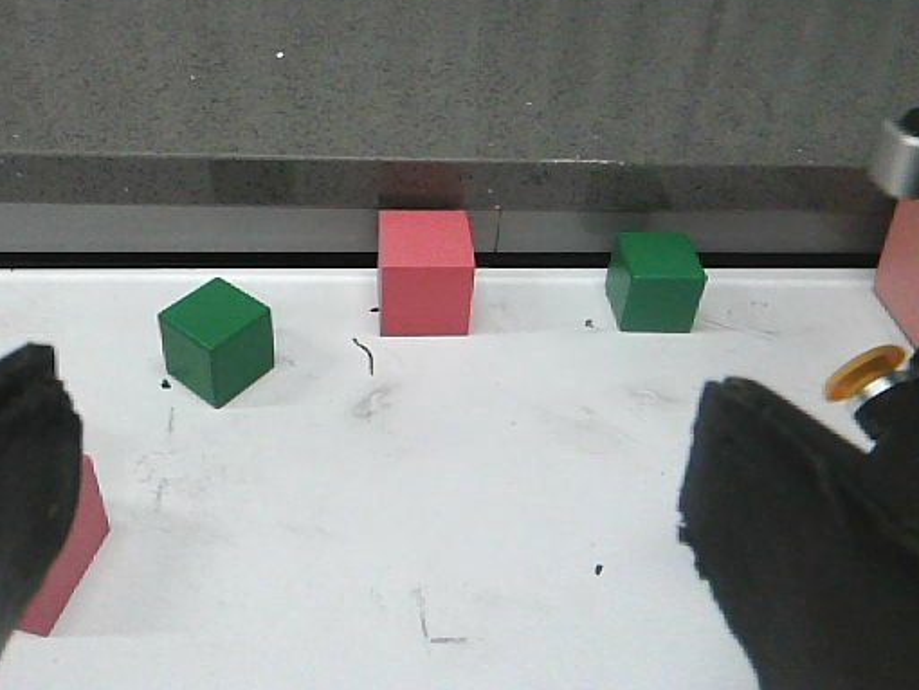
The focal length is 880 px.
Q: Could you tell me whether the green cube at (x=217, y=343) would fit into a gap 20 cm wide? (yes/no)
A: Yes.
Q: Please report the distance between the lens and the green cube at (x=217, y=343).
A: The camera is 19.7 in from the green cube at (x=217, y=343).
